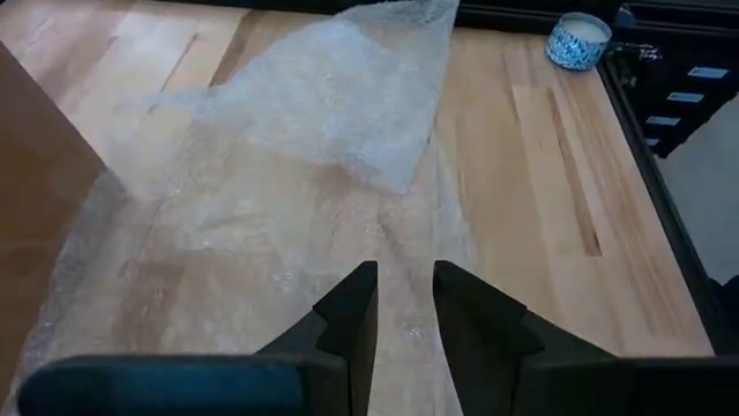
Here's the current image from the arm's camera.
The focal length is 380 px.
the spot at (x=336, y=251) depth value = 295mm
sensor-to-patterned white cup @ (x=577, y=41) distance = 420mm
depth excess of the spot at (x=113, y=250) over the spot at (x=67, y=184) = 39mm
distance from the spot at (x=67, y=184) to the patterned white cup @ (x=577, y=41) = 501mm
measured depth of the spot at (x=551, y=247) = 306mm
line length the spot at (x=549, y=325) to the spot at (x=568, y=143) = 357mm
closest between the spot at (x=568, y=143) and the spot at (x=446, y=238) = the spot at (x=446, y=238)
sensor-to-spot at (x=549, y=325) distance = 68mm
